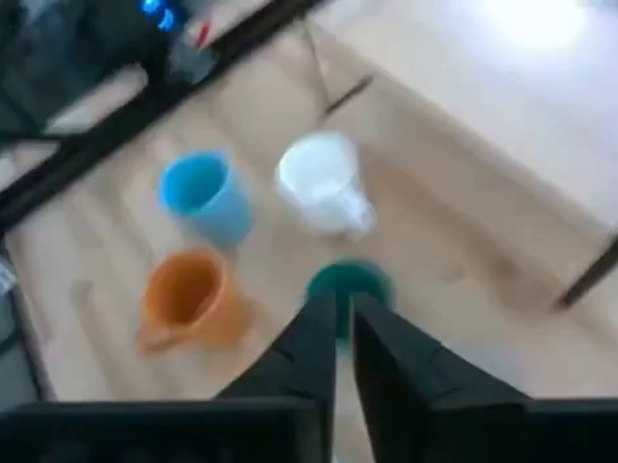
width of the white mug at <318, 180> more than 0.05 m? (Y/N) Y
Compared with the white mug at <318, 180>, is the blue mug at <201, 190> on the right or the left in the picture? left
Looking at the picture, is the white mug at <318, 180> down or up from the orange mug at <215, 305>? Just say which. up
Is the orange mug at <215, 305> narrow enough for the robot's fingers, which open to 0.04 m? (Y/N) N
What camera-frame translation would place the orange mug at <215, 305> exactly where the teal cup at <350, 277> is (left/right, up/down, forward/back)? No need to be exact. right by 0.13 m / up by 0.03 m / back by 0.02 m
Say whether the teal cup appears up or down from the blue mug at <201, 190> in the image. down
